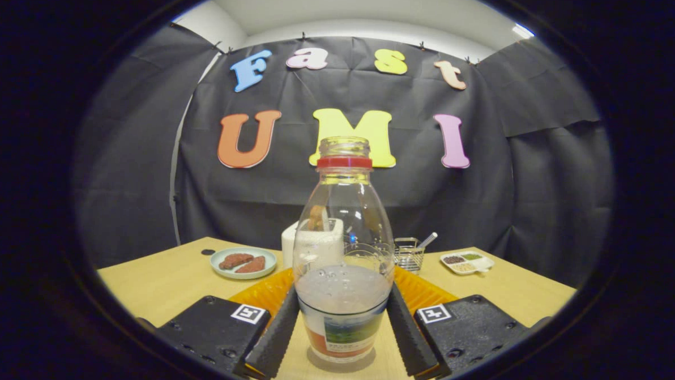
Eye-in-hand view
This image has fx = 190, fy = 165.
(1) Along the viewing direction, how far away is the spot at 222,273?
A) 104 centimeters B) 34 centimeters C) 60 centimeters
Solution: B)
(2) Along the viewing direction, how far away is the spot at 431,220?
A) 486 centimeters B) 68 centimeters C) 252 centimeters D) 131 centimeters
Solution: B)
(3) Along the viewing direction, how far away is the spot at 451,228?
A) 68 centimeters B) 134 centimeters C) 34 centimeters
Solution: A)
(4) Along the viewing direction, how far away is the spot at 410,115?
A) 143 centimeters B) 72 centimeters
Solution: B)
